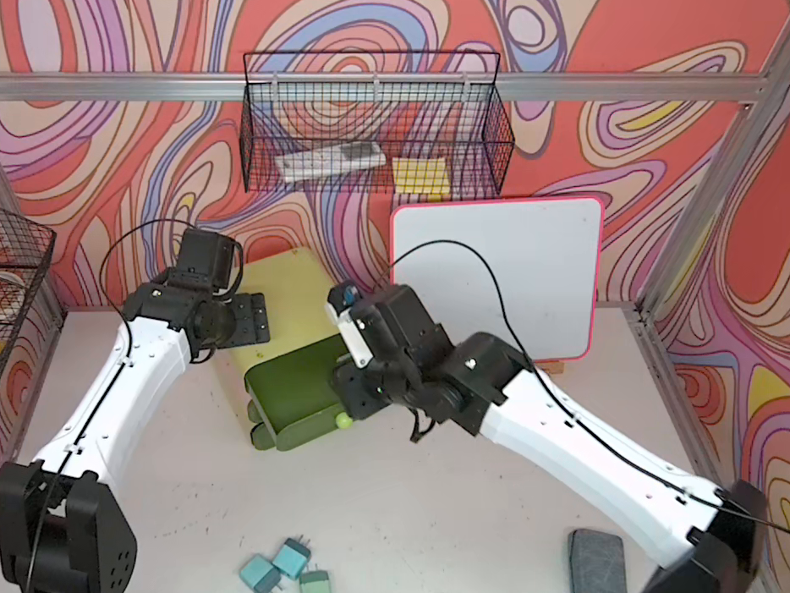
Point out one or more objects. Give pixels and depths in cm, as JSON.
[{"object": "grey box in back basket", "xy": [335, 160], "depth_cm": 90.8}, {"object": "yellow block in back basket", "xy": [430, 180], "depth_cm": 83.9}]
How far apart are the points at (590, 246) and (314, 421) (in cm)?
55.2
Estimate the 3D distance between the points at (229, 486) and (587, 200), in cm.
72.7
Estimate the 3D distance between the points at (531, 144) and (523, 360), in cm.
60.6
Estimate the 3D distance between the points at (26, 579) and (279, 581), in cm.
43.8
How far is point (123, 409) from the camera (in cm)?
53.1
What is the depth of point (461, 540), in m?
0.926
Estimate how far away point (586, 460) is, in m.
0.490
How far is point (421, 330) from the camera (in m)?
0.583
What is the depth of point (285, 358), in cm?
86.6
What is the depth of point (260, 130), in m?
0.991
